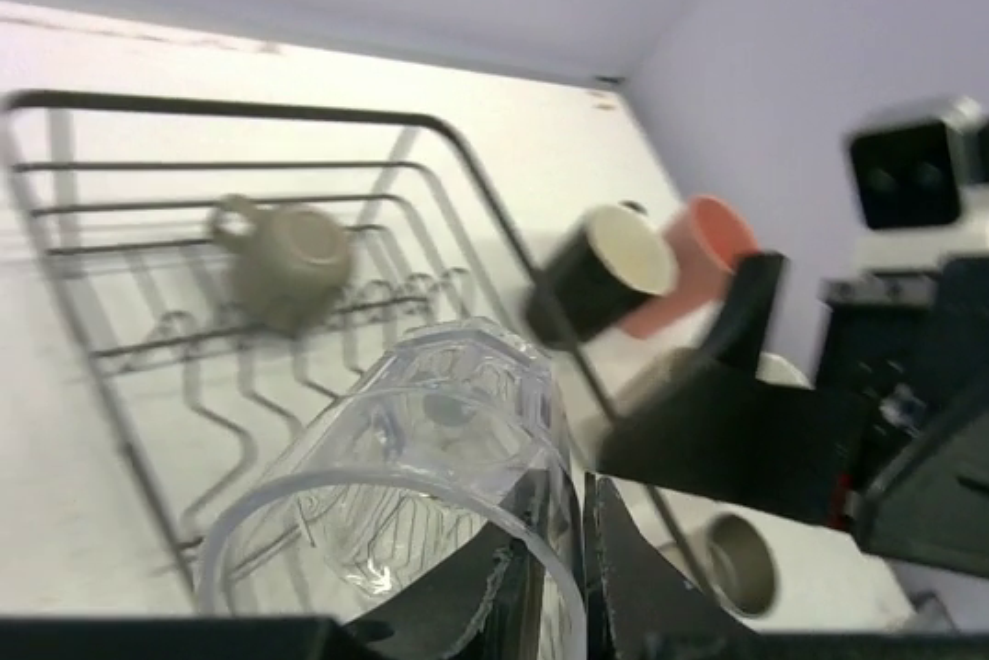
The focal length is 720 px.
Prompt: A card covers exactly one half of the image, left or right. Which half must it be if the beige cup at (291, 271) is showing?
Response: right

Prompt: To push the beige cup aside, should the gripper travel along the left or right part of the frame?
Response: left

